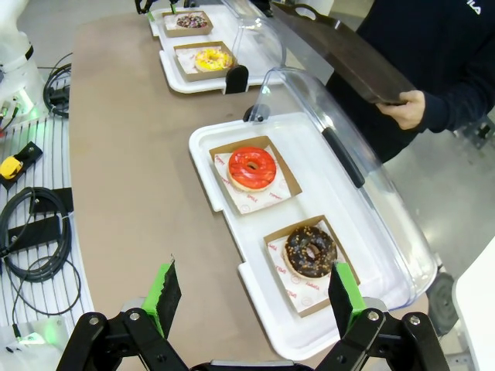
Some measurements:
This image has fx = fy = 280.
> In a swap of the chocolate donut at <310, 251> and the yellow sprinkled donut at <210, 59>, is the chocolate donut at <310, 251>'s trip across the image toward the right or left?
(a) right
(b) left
b
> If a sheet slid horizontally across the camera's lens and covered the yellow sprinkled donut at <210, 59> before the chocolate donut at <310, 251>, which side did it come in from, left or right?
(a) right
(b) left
b
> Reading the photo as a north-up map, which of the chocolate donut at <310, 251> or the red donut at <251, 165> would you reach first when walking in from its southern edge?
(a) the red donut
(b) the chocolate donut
b
